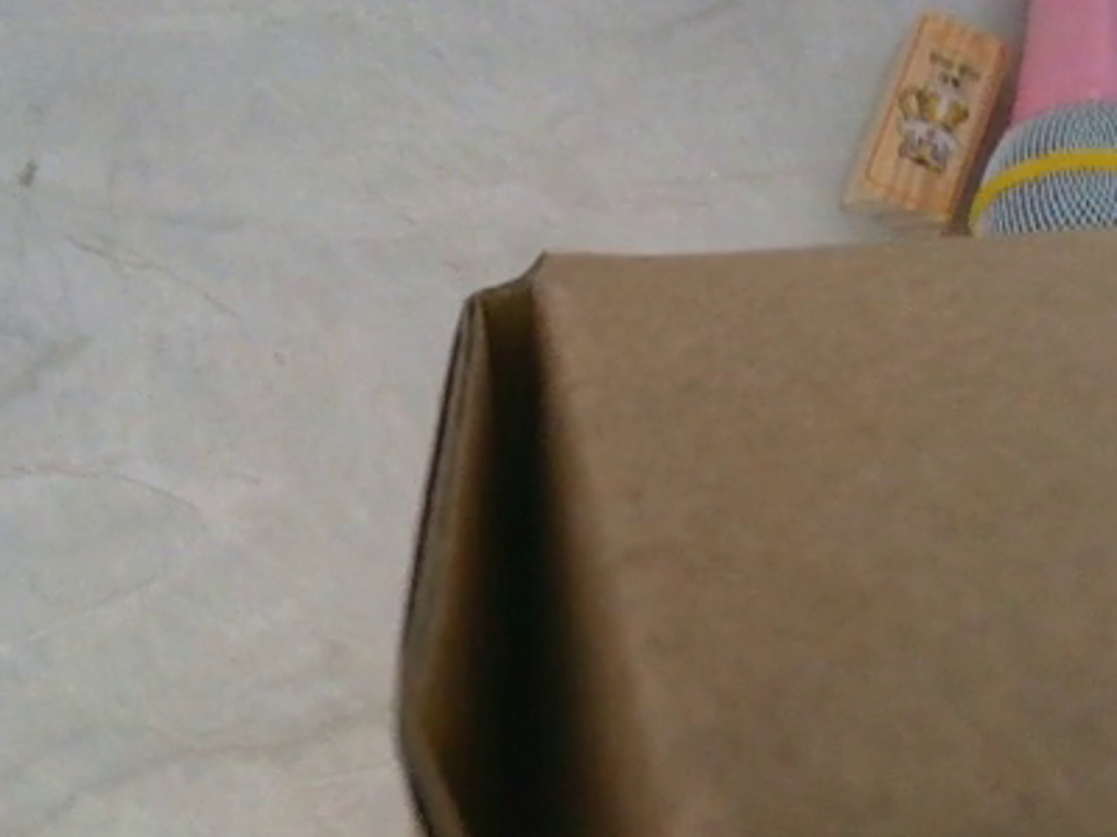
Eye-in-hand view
Is the small wooden block @ (925, 118) over 1.8 centimeters across? Answer: yes
Centring the pink microphone @ (1079, 43) horizontally in the frame: does it need to travel right or left? Answer: left
If the small wooden block @ (925, 118) marks the destination, how far should the pink microphone @ (1079, 43) travel left/right, up/down and forward/back as the camera sees it? Measure in cm. Answer: left 3.8 centimeters / down 1.6 centimeters / forward 1.3 centimeters
